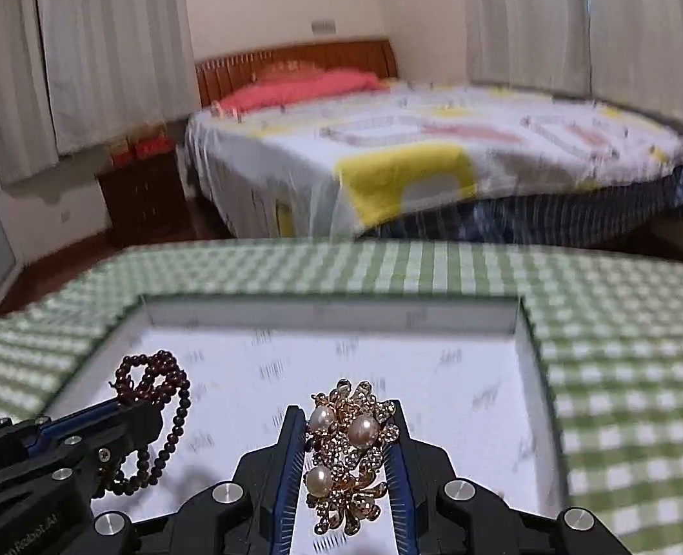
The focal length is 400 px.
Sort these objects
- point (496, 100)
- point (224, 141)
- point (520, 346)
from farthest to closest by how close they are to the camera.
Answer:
point (496, 100) → point (224, 141) → point (520, 346)

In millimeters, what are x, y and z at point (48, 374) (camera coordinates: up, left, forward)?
(-88, 295, 308)

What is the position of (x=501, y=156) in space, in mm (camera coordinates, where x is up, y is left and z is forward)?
(204, -261, 596)

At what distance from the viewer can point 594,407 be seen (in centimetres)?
20.7

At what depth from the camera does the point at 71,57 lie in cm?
162.1

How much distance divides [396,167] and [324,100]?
1.550m

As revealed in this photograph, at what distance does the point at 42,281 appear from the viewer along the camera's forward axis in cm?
184.4

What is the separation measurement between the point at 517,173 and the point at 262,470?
2.164 ft

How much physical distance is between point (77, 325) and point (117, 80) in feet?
7.047

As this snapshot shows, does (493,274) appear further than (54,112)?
No

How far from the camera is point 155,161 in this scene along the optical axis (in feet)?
6.248

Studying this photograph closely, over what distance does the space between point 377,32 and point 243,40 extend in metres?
0.992

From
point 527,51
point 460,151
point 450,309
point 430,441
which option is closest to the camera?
point 430,441

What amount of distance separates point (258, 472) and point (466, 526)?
4.8 cm

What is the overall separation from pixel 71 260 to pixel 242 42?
173.1 cm

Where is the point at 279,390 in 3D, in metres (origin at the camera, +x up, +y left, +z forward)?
(-0.077, 0.043, 0.261)

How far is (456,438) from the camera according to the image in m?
0.207

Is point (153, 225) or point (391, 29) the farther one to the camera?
point (391, 29)

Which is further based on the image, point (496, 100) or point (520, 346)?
point (496, 100)

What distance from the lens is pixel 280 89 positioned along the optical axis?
1.939 metres

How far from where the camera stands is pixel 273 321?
0.319 m

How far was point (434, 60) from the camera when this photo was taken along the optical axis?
221.8cm

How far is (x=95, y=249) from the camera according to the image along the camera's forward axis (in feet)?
6.797
